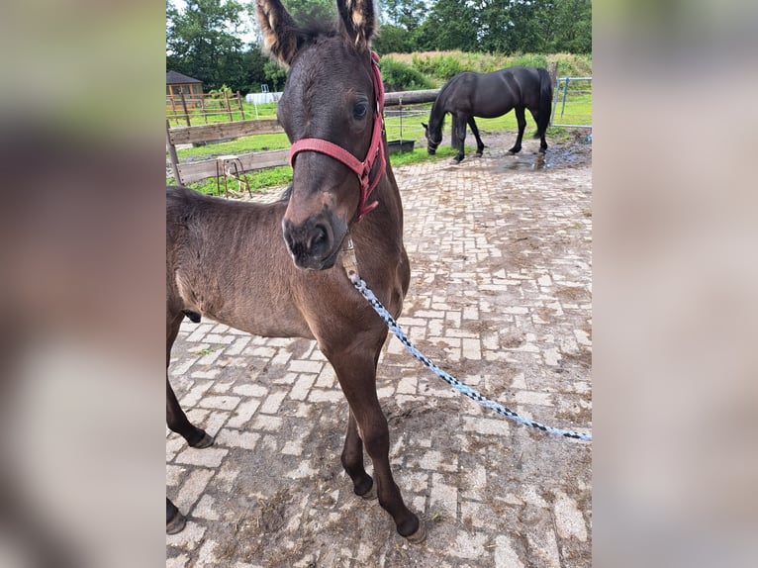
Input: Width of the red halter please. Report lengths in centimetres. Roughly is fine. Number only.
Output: 18
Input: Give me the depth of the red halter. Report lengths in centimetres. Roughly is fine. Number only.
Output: 104
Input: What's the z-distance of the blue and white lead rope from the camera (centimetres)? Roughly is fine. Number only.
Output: 117
